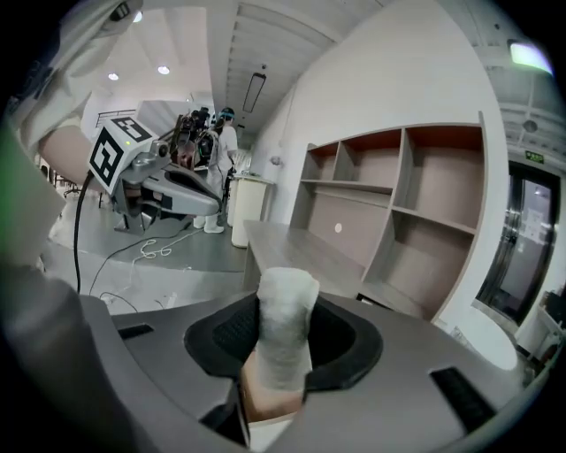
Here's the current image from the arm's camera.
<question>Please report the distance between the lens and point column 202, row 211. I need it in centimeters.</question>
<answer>16 cm</answer>
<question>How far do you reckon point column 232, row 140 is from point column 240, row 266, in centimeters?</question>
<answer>269 cm</answer>
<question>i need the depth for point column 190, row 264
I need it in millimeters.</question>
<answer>1822 mm</answer>
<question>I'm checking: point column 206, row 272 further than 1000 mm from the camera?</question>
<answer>yes</answer>
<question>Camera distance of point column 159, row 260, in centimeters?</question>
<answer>160 cm</answer>
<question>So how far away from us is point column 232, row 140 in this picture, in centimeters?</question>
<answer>263 cm</answer>
